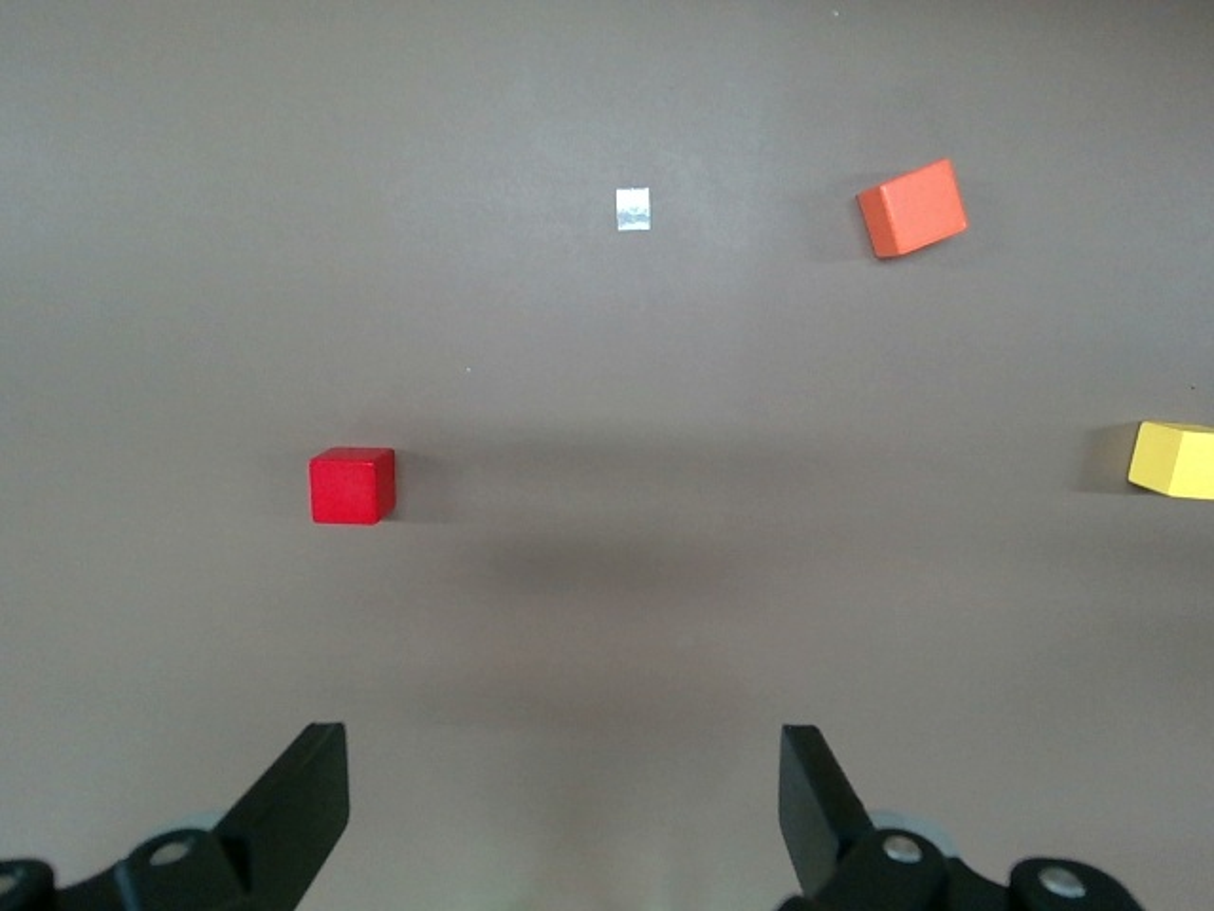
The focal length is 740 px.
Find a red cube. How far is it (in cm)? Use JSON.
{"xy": [353, 484], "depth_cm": 53.6}
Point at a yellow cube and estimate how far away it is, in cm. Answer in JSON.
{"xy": [1171, 458], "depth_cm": 54.3}
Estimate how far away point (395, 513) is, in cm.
59.2
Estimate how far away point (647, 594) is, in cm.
60.6
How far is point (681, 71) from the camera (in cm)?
51.7
